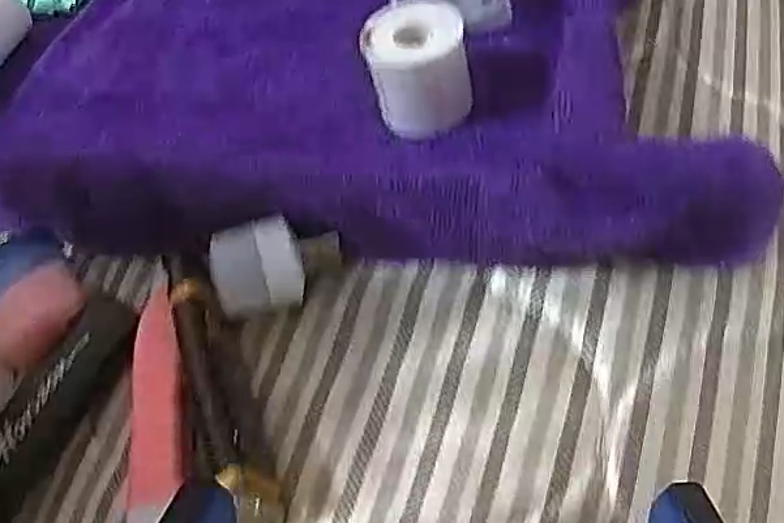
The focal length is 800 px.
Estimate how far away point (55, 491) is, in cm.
19.8
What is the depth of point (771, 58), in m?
0.248
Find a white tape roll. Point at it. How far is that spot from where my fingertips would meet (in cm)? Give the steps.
Where the fingertips would meet: pixel (449, 509), depth ~ 12.9 cm
White tape roll: pixel (408, 41), depth ~ 23.0 cm
Ahead = object depth - fingertip depth = 23.0 - 12.9 = 10.1 cm
Right of the fingertips ~ -1.1 cm
Down from the fingertips ~ -11.0 cm
Straight-line distance = sqrt(ahead**2 + right**2 + down**2) = sqrt(10.1**2 + (-1.1)**2 + (-11.0)**2) = 15.0 cm
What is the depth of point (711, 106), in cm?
23.9
